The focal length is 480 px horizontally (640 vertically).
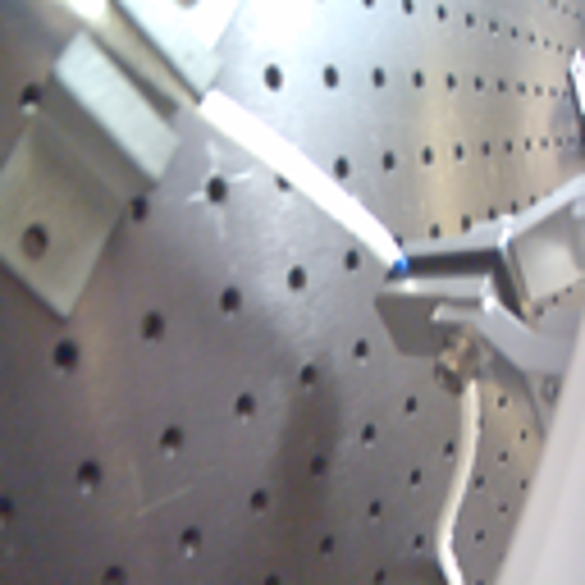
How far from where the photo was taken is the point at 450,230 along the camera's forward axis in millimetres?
207

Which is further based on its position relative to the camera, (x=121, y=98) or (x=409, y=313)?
(x=409, y=313)

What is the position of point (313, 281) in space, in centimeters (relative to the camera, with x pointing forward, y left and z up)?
(16.1, -0.5, 0.4)

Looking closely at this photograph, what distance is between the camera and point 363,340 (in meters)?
0.18

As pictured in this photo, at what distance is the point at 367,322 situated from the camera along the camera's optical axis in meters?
0.18

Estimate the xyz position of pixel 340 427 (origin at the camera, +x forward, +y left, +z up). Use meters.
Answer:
(0.170, -0.016, -0.035)

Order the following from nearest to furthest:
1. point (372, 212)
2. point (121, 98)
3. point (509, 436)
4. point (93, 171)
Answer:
point (121, 98), point (93, 171), point (372, 212), point (509, 436)

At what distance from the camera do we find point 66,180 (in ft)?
0.36

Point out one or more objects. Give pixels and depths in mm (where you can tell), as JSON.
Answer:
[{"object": "cable", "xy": [299, 180]}, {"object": "fixture", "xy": [79, 171], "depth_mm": 111}]

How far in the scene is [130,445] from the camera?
0.407 ft

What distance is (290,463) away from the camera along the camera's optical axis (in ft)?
0.51

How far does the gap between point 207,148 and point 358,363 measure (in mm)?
80

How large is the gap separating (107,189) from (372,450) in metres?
0.12

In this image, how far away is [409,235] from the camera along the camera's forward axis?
19.0cm

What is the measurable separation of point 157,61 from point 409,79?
11.8cm

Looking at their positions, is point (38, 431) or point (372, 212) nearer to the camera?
point (38, 431)

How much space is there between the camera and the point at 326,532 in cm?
16.8
